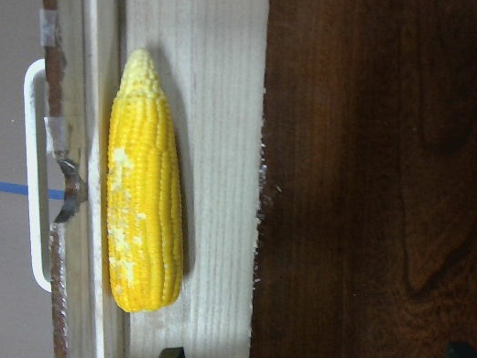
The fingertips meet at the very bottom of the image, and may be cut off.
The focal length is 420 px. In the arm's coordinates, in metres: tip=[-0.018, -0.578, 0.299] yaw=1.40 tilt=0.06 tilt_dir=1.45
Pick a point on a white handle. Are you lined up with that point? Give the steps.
White handle: at (35, 72)
Where the gripper would land: (291, 280)
Error right in the picture: about -0.173 m
Error up in the picture: about 0.137 m
Picture right, in the arm's axes = (cos(yaw), sin(yaw)) = (cos(1.40), sin(1.40)) = (0.170, 0.985)
Picture up, in the arm's axes = (-sin(yaw), cos(yaw)) = (-0.985, 0.170)
Move = error right * picture right + error up * picture up = -0.173 * (0.170, 0.985) + 0.137 * (-0.985, 0.170) = (-0.164, -0.147) m
Goal = tip + move = (-0.018, -0.578) + (-0.164, -0.147) = (-0.182, -0.725) m
Length of the move = sqrt((-0.164)^2 + (-0.147)^2) = 0.220 m
Lined up (within 0.02 m)? 0.220 >= 0.02, so no
